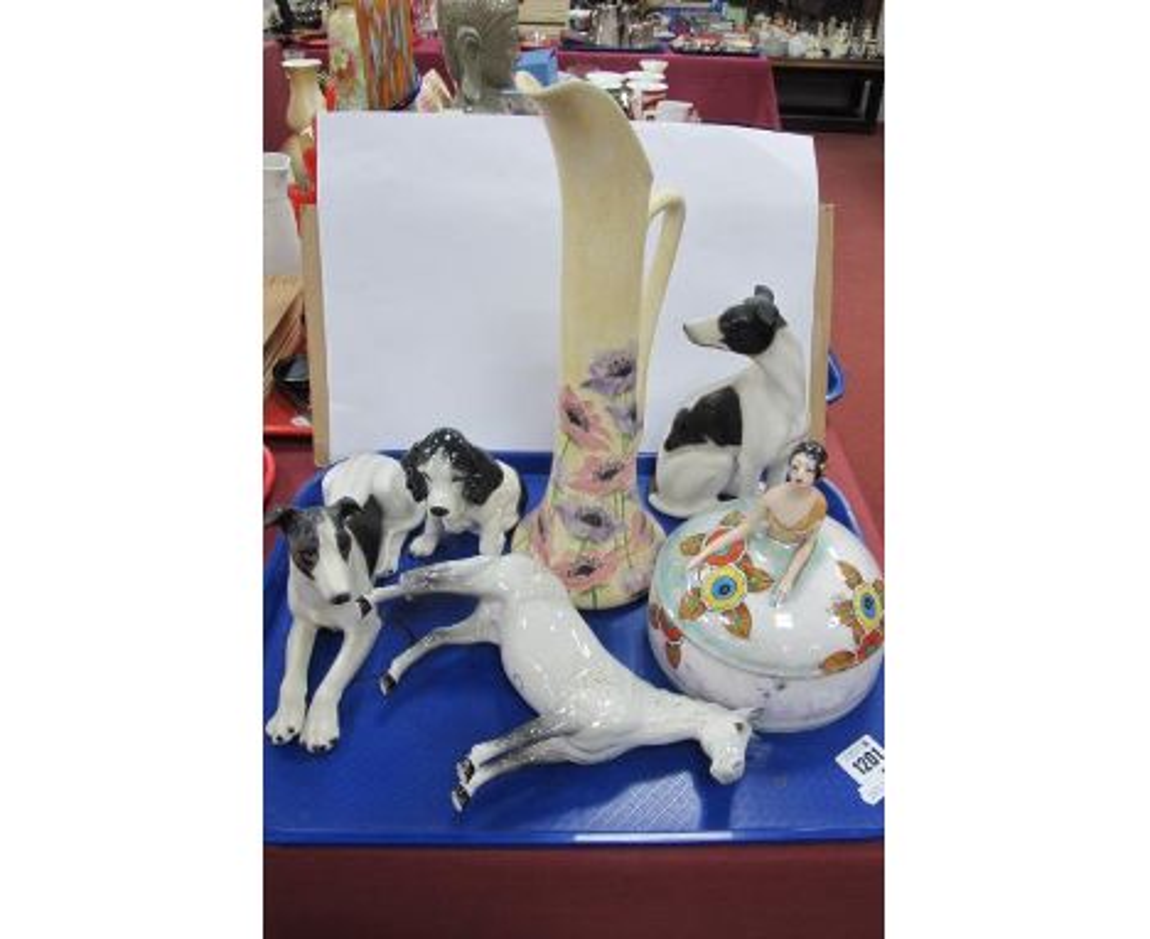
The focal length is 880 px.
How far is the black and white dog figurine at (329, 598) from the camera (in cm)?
68.2
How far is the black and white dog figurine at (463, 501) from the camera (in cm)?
75.1
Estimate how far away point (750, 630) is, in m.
0.627
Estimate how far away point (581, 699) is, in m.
0.630
